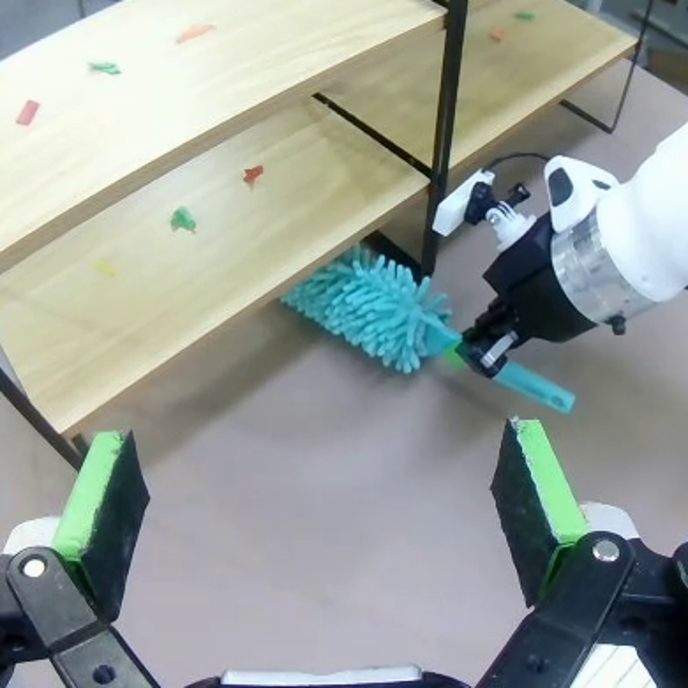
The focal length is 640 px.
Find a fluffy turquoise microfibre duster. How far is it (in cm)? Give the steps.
Location: (367, 300)
Endpoints: (351, 342), (397, 265)
Apparent size = √((397 − 351)² + (342 − 265)²) = 90 px
Real size ≈ 8.7 cm
Depth = focal length × real size / apparent size = 640 × 8.7 / 90 = 61.9 cm
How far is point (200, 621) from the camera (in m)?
0.501
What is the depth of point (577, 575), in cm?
8.8
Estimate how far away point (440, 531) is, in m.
0.544
